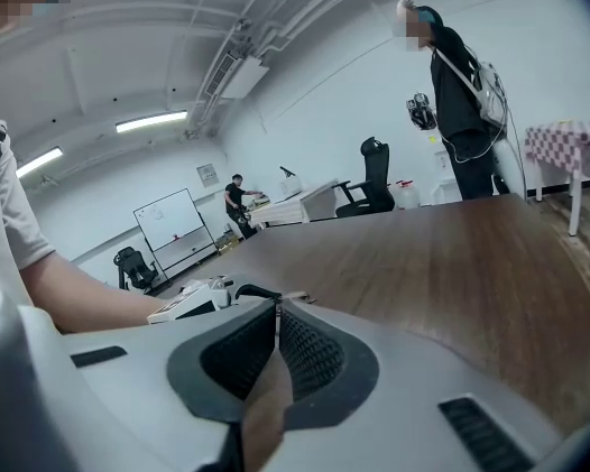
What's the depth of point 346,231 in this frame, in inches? 22.8 in.
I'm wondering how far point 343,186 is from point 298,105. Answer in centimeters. 156.2 cm.
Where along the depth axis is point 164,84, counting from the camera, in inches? 67.0 in.
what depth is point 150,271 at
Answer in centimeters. 261.5 cm.
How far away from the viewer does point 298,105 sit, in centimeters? 224.1 cm.
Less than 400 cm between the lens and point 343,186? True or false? True.
